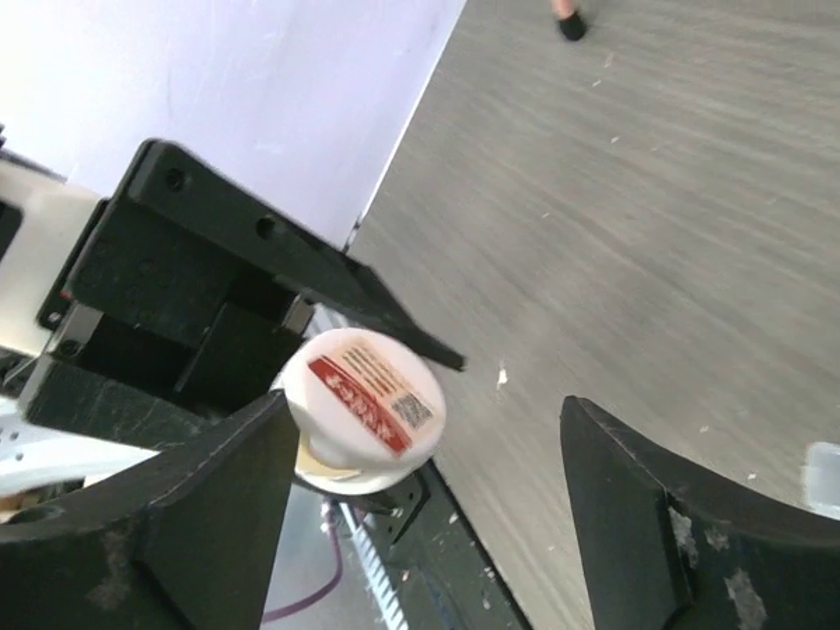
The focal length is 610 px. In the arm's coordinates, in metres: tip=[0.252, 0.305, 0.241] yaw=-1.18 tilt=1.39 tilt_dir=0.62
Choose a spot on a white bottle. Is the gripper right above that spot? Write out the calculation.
White bottle: pixel (361, 388)
Going straight down, the gripper lands at: (813, 491)
Offset right in the image ≈ -0.020 m
Offset up in the image ≈ 0.008 m
Image right, in the arm's axes = (cos(yaw), sin(yaw)) = (cos(-1.18), sin(-1.18)) = (0.381, -0.925)
Image up, in the arm's axes = (-sin(yaw), cos(yaw)) = (0.925, 0.381)
Move = offset right * image right + offset up * image up = -0.020 * (0.381, -0.925) + 0.008 * (0.925, 0.381) = (0.000, 0.022) m
Goal = tip + move = (0.252, 0.305) + (0.000, 0.022) = (0.252, 0.327) m
Distance to move = sqrt(0.000^2 + 0.022^2) = 0.022 m
Lined up (within 0.02 m)? 0.022 >= 0.02, so no
